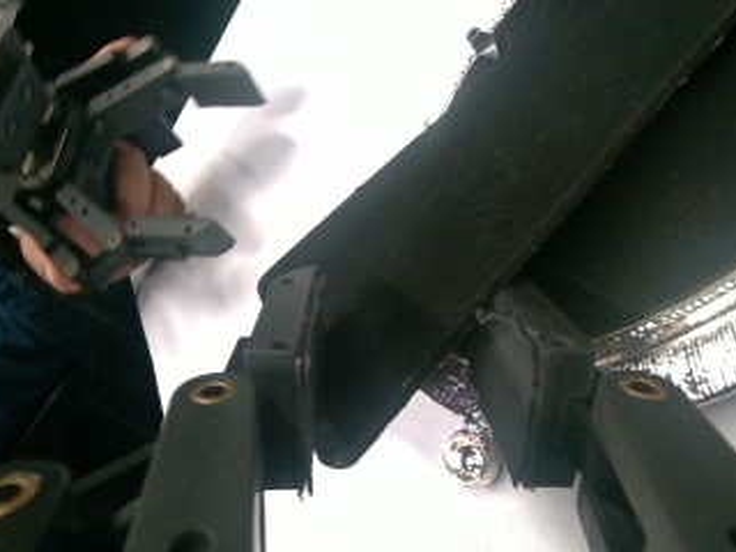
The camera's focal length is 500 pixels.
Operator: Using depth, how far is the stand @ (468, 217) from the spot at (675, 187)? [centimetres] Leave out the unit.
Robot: 4.7
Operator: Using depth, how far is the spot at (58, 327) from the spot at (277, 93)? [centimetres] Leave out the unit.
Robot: 21.4
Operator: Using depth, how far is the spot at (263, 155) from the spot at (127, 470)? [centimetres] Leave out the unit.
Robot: 23.7
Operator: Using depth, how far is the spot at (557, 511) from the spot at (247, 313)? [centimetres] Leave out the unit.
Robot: 16.2
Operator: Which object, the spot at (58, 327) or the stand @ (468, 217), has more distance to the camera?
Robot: spot at (58, 327)
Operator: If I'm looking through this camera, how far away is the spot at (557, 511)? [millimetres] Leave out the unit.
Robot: 102
